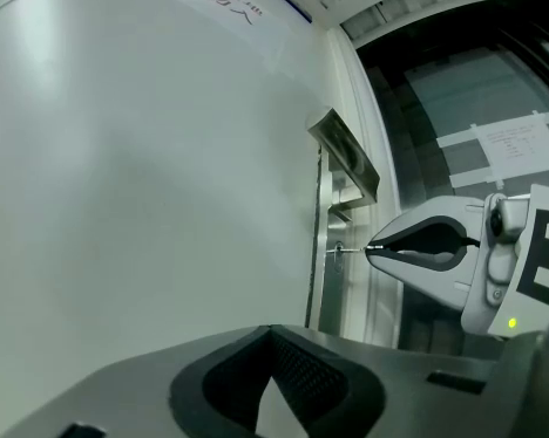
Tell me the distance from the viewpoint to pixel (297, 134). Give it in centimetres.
21.1
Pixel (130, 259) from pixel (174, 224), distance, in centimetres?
3.3
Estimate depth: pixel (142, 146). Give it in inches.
3.7
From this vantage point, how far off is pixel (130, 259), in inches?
3.1
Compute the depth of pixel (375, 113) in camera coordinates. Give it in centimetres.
38.8
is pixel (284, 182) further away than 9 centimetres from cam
Yes
